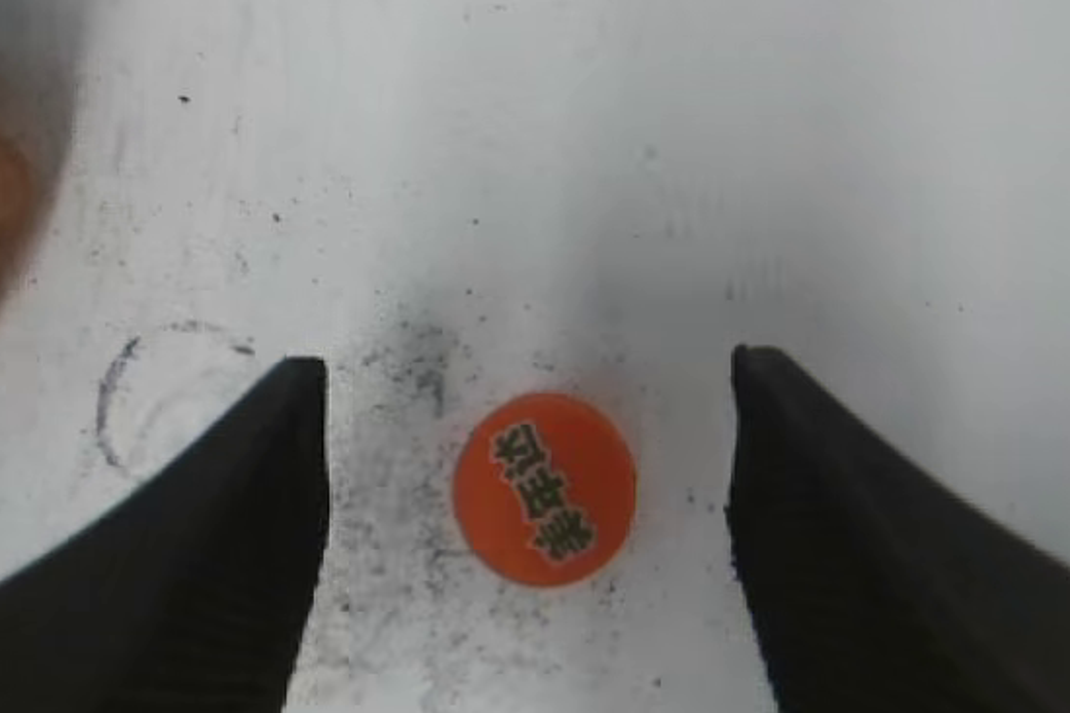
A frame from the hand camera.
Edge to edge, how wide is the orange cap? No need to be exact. 3 cm
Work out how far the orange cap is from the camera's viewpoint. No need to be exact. 15 cm
